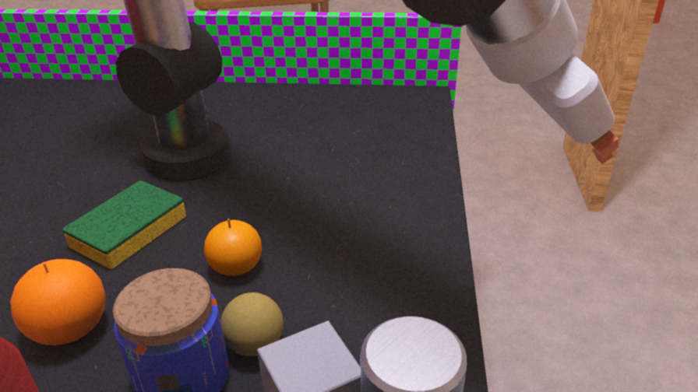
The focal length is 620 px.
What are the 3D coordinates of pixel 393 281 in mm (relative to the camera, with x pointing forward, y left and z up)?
(648, -46, -89)

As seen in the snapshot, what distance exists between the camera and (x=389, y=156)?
2.791ft

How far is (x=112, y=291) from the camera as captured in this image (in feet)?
2.109

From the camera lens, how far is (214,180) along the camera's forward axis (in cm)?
80.9

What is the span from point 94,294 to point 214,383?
0.480 ft

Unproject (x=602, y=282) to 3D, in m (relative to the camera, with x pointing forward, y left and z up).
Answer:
(1.524, -0.624, -0.214)

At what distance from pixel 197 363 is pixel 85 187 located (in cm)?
40.5

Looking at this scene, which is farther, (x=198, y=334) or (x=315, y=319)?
(x=315, y=319)

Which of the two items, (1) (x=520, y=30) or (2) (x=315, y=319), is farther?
(2) (x=315, y=319)

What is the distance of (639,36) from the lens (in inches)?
57.46

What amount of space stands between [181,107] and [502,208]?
121.0 cm

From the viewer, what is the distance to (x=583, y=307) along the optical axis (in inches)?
57.35

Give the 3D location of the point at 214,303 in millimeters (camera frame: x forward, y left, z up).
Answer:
(512, 111, -89)

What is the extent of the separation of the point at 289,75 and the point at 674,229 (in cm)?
121.8

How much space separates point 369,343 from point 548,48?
250 mm

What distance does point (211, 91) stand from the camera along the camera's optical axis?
1.028 meters

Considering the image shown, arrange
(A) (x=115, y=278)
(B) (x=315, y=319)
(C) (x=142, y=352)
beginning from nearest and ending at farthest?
(C) (x=142, y=352), (B) (x=315, y=319), (A) (x=115, y=278)

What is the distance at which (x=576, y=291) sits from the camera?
1.501 m

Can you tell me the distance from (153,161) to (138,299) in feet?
1.123

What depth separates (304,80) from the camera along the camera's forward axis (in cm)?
104.4

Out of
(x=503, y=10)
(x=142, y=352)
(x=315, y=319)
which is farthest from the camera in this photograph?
(x=315, y=319)

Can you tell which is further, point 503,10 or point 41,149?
point 41,149

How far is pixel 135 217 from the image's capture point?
70.1 cm
